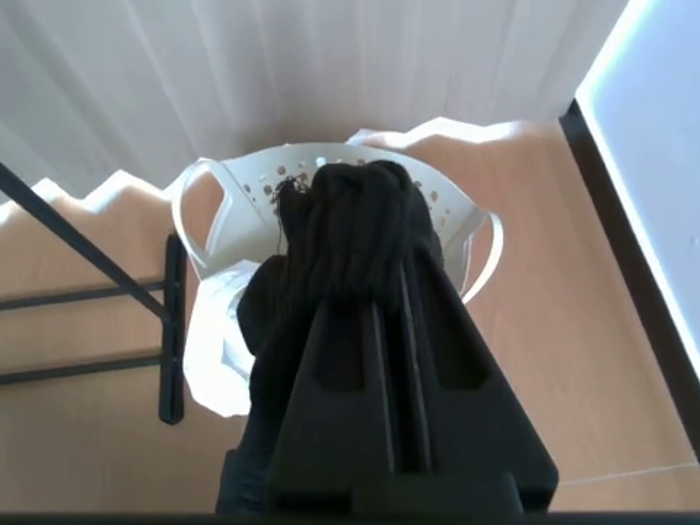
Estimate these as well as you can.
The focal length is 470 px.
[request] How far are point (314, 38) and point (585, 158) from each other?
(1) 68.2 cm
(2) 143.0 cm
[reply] (1) 68.2 cm
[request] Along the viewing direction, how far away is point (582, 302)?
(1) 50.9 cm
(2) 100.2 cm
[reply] (2) 100.2 cm
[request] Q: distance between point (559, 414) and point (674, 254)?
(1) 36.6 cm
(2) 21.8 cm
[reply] (1) 36.6 cm
